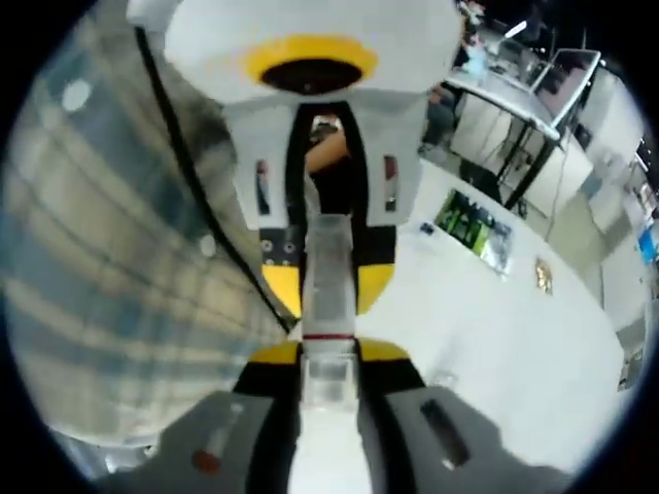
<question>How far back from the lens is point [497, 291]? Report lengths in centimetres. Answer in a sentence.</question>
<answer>From where the picture was taken, point [497, 291] is about 24.5 cm away.</answer>
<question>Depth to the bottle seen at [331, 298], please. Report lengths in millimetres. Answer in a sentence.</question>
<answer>From the lens, the bottle seen at [331, 298] is about 116 mm away.</answer>
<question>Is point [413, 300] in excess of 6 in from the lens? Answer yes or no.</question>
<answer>Yes.</answer>
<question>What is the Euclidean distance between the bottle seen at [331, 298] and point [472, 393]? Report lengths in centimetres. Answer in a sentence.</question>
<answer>The straight-line distance between the bottle seen at [331, 298] and point [472, 393] is 25.3 cm.</answer>
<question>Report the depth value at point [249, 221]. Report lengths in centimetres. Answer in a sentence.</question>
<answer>In camera coordinates, point [249, 221] has a depth of 10.8 cm.</answer>
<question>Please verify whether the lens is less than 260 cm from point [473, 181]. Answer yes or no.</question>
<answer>Yes.</answer>
